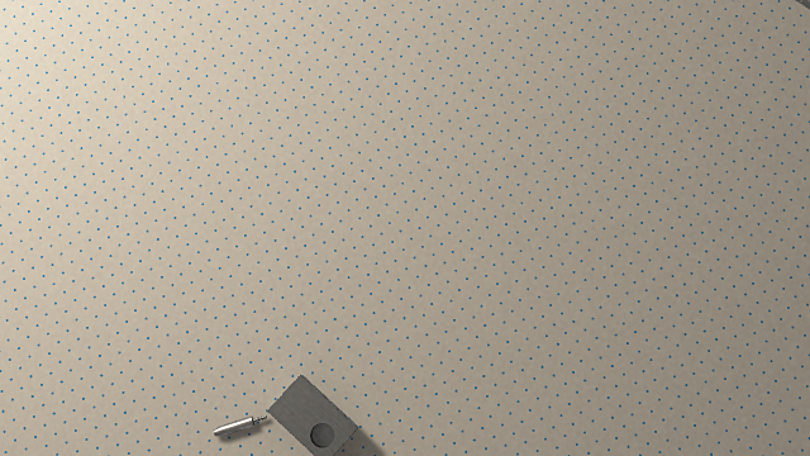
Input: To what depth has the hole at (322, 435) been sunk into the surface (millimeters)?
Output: Around 19 millimetres
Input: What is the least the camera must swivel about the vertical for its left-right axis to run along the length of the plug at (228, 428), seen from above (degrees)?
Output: Around 18 degrees
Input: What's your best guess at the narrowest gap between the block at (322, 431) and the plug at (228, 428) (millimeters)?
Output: Around 6 millimetres
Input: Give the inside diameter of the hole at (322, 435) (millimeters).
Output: Around 23 millimetres
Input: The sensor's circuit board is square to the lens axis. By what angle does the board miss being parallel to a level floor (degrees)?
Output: Around 11 degrees
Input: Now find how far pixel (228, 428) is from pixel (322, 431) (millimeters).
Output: Around 92 millimetres
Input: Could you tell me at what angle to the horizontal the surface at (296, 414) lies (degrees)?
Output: Around 0 degrees
